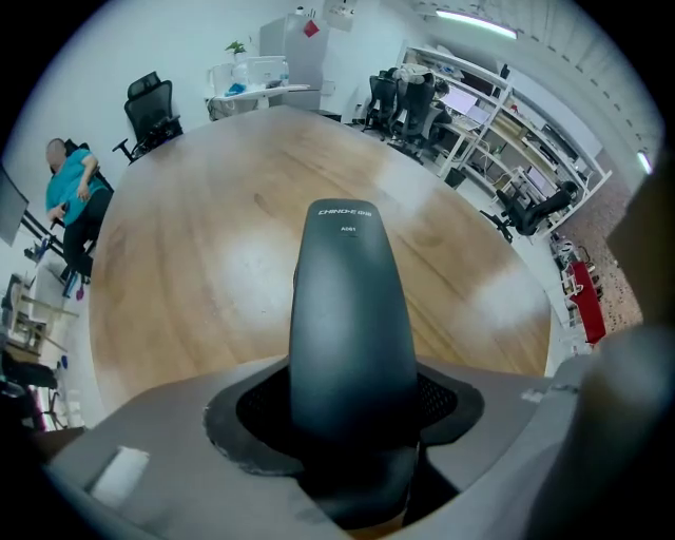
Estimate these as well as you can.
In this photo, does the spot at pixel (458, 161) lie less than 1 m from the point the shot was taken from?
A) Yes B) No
B

